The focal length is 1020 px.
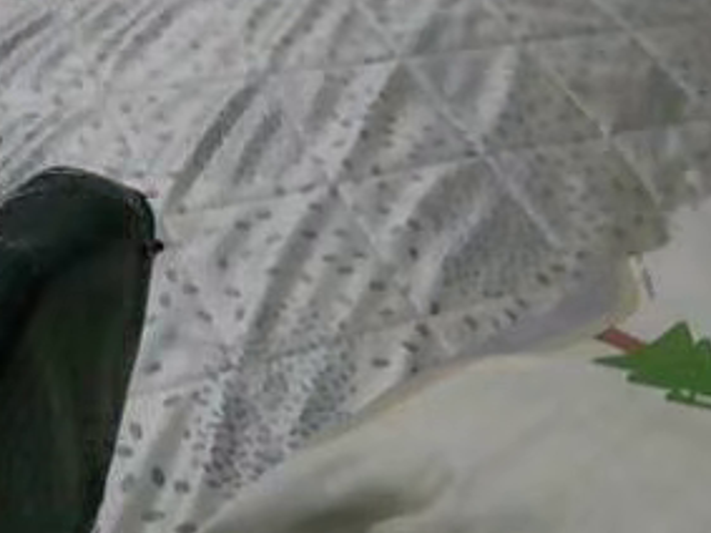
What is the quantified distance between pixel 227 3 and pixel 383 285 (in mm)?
246

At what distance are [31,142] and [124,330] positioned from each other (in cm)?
47.4

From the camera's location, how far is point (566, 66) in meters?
0.67

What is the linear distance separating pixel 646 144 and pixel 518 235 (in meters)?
0.13

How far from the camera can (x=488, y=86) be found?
2.104 ft

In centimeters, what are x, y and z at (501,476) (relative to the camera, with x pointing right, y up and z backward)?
(4.6, -6.5, -32.7)

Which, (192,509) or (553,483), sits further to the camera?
(192,509)

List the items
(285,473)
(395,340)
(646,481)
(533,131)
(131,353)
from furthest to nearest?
1. (533,131)
2. (395,340)
3. (285,473)
4. (646,481)
5. (131,353)

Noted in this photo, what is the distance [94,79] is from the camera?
584 millimetres

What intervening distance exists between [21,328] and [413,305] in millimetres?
443

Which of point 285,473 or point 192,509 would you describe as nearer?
point 285,473

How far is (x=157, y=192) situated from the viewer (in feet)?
1.75

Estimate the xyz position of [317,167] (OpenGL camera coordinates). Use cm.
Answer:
(-2.0, 5.5, -56.6)

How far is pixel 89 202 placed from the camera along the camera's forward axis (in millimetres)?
90

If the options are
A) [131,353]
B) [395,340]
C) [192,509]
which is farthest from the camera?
[395,340]

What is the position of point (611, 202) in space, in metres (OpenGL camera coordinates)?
(0.149, 0.037, -0.588)

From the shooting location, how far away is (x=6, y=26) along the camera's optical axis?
60.2cm

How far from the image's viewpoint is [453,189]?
572 millimetres

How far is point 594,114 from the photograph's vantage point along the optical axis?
64.3cm

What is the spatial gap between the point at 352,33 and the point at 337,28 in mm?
10

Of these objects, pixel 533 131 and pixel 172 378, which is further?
pixel 533 131

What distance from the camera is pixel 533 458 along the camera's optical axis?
1.069ft

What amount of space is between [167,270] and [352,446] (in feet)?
0.58
